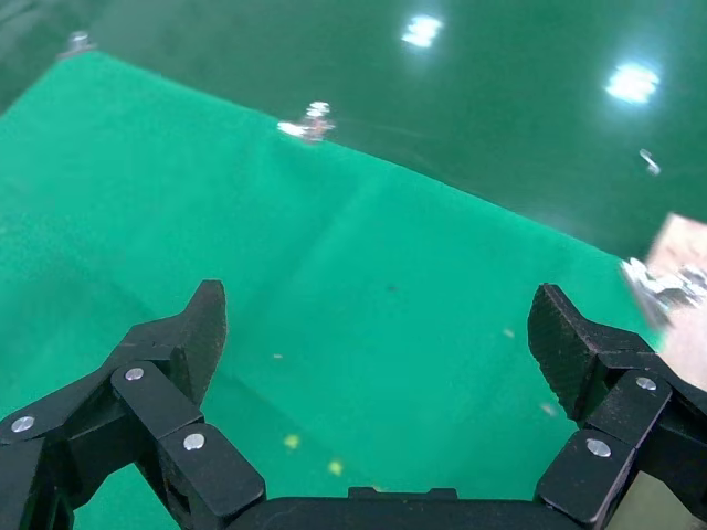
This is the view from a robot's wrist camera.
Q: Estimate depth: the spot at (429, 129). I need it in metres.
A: Looks like 0.625 m.
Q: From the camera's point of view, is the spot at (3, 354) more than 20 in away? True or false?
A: True
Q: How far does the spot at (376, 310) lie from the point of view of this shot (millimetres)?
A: Approximately 541 mm.
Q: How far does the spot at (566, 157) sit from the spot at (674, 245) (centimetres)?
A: roughly 14.9 cm
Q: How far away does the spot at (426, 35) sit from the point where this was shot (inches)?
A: Around 26.9 in.
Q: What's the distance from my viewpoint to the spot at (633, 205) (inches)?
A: It's about 20.0 in away.
